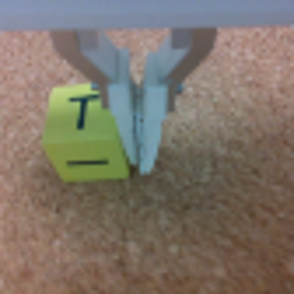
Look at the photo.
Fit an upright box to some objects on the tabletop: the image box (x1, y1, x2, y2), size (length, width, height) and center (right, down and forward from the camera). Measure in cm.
yellow cube: [42, 84, 130, 182]; [3.7, 3.1, 3.9]; [-3.0, -0.5, 18.0] cm

